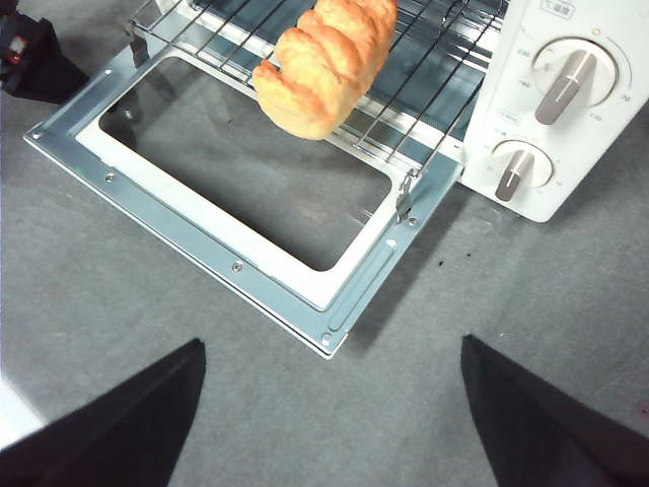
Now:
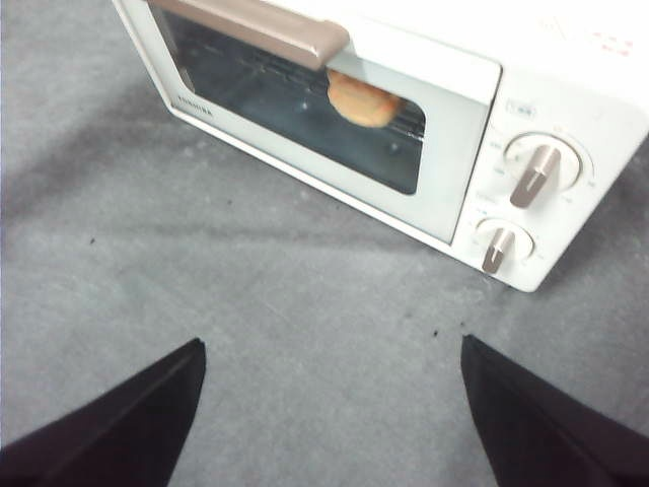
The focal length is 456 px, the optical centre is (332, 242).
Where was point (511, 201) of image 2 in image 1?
[536, 116]
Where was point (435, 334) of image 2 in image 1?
[440, 264]
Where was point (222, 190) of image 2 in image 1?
[222, 108]
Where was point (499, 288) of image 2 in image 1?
[509, 219]
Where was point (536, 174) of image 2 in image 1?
[569, 82]
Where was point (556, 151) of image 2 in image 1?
[592, 57]
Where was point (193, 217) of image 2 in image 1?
[191, 136]
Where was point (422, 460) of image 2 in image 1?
[420, 384]
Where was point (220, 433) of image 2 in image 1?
[220, 353]
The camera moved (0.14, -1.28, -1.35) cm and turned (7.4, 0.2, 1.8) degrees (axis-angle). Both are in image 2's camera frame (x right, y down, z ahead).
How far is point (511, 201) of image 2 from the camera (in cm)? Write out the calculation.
Same point in image 1: (536, 116)
Lens distortion: small
Without the rotation = (536, 116) rotated by (-7.4, -0.2, -1.8) degrees = (526, 172)
Shift in y = 172 - 201 = -29 px
Pixels from centre = 172 - 242 = -70 px
Depth = (focal length * move down - pixels from centre * move ahead) / shift = (456 * (-1.28) - (-70) * (-1.35)) / (-29) = (-583.68 - 94.5) / (-29) = -678.18 / (-29) = 23.4 cm
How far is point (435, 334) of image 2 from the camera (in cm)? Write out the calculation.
Same point in image 1: (440, 264)
Lens distortion: small
Without the rotation = (440, 264) rotated by (-7.4, -0.2, -1.8) degrees = (441, 320)
Shift in y = 320 - 334 = -14 px
Pixels from centre = 320 - 242 = 78 px
Depth = (focal length * move down - pixels from centre * move ahead) / shift = (456 * (-1.28) - 78 * (-1.35)) / (-14) = (-583.68 - (-105.3)) / (-14) = -478.38 / (-14) = 34.2 cm
